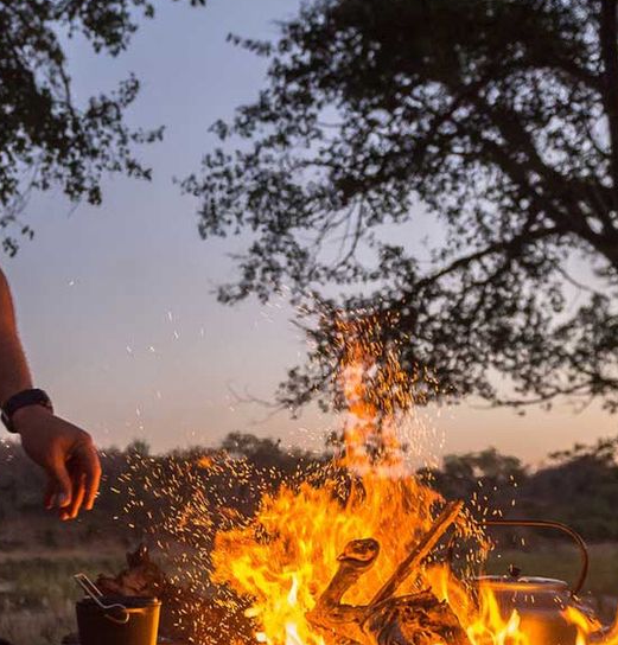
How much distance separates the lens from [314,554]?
514 cm

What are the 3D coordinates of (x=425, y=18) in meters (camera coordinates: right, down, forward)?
(1.05, -2.72, 11.45)

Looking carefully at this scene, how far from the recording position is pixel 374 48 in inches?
459

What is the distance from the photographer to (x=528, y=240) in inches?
468

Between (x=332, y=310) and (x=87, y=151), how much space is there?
2.29 m

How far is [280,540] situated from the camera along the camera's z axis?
5204mm

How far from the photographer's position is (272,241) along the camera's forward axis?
11.1 meters

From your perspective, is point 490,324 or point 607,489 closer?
point 490,324

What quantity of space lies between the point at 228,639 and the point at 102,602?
1.72 m

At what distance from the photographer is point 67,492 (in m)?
2.76

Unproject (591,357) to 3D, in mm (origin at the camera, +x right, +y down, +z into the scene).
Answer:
(2705, 334, 12006)

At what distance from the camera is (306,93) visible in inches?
454

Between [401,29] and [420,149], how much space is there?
1280mm

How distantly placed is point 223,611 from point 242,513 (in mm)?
744

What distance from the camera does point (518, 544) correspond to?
29.5 m

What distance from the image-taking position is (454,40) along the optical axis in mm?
11432

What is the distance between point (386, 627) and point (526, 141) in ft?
25.6

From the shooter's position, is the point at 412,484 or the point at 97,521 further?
the point at 97,521

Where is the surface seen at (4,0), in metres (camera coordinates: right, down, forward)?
(-2.33, -2.46, 9.97)

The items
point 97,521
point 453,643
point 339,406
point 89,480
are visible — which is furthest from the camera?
point 97,521

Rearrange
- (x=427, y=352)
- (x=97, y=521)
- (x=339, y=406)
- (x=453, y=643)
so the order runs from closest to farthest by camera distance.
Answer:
(x=453, y=643) → (x=339, y=406) → (x=427, y=352) → (x=97, y=521)

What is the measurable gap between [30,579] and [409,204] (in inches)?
436

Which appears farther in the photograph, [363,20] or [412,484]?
[363,20]
